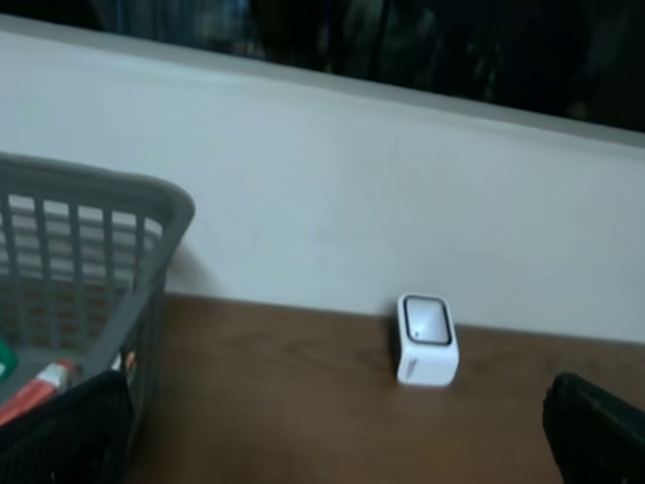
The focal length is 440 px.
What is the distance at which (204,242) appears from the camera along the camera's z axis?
0.688m

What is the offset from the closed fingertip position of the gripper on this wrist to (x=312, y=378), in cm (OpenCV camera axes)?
(-1.6, 16.2, 53.3)

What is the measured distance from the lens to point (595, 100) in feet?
2.146

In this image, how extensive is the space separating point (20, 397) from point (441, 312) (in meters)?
0.555

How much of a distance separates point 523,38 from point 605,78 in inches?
5.85

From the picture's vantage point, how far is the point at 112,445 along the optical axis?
0.092m

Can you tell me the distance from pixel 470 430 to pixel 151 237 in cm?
48.7

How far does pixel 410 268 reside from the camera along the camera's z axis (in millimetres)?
723

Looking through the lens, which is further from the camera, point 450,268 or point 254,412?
point 450,268

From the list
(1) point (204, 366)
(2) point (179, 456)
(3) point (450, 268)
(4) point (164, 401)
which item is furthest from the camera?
(3) point (450, 268)

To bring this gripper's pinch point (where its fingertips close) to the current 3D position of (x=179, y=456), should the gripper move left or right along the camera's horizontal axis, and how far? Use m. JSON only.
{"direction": "left", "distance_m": 0.165}

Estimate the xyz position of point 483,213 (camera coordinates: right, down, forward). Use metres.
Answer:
(0.251, -0.045, 0.675)

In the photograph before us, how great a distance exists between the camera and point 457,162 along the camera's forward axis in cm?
63.1

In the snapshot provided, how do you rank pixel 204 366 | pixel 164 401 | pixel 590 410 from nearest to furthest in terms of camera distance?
1. pixel 590 410
2. pixel 164 401
3. pixel 204 366

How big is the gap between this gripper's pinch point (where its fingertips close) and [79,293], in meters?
0.495

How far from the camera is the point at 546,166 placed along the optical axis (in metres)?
0.637

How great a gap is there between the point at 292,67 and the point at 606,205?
1.735ft

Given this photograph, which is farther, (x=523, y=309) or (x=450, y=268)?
(x=523, y=309)

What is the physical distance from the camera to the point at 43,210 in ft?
1.490

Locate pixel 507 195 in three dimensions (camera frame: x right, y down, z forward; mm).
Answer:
(283, -71, 660)

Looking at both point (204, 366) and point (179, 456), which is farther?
point (204, 366)

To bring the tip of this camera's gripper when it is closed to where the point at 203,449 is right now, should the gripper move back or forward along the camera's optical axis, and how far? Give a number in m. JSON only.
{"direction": "forward", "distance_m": 0.417}

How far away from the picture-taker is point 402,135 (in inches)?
23.97

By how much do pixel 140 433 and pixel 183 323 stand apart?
0.189 m

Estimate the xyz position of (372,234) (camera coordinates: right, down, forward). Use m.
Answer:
(0.080, -0.012, 0.689)

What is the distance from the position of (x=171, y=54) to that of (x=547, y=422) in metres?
0.612

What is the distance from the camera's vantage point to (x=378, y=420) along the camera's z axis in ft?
1.923
